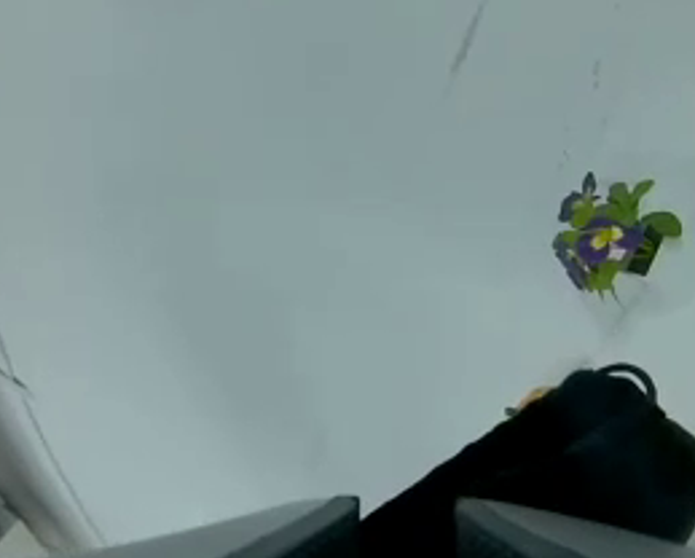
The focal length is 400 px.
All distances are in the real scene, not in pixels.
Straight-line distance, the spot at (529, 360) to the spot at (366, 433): 327 millimetres.
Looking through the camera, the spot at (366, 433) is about 686 millimetres away.
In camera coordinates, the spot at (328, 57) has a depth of 423 millimetres.
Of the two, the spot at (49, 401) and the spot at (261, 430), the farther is the spot at (49, 401).
